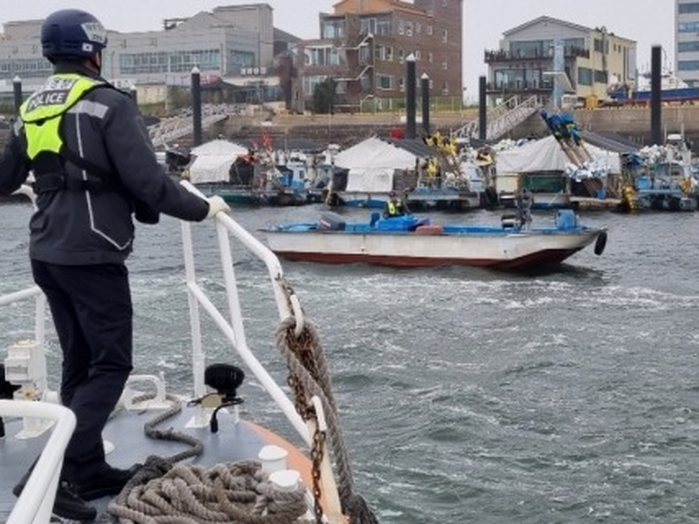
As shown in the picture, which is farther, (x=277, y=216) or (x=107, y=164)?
(x=277, y=216)

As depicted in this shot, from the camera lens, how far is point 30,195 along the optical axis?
4.57 meters

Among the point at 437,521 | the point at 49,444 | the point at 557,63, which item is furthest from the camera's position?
the point at 557,63

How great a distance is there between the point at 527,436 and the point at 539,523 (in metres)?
2.37

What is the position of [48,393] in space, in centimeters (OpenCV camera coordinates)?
(-124, 54, 468)

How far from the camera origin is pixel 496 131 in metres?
66.2

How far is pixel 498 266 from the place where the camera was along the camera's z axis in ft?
76.5

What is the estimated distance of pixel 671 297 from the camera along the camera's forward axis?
19.7 metres

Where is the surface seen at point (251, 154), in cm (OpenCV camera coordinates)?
(-445, -486, 5152)

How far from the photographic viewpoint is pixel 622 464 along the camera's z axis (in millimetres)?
9243

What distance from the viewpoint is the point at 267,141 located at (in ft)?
193

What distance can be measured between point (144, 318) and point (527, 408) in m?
7.75

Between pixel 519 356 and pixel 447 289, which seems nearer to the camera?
pixel 519 356

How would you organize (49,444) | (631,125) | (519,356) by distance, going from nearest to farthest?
(49,444) → (519,356) → (631,125)

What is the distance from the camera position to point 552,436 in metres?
10.1

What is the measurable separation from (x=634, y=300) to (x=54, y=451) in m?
17.8

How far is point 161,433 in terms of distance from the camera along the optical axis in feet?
14.3

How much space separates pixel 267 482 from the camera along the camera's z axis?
3.21 m

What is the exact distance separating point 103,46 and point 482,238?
19.9 meters

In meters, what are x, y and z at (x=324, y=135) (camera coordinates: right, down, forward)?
(-1.59, -8.22, 73.74)

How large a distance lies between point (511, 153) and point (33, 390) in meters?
39.6

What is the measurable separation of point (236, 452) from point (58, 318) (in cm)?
85

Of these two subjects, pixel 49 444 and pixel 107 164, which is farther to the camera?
pixel 107 164
